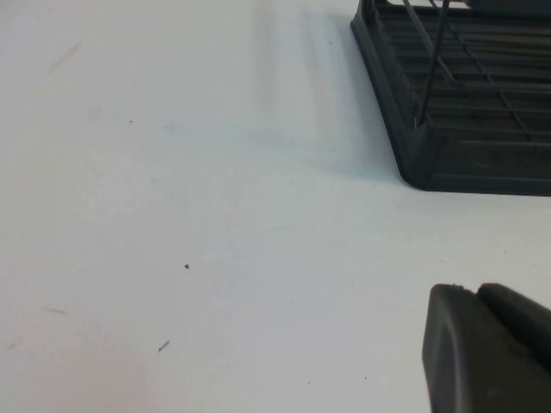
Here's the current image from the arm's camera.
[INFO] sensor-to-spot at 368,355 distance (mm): 269
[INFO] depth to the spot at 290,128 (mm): 422
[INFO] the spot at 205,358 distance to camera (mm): 267
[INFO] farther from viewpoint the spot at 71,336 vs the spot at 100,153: spot at 100,153
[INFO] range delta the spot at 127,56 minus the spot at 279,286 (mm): 201
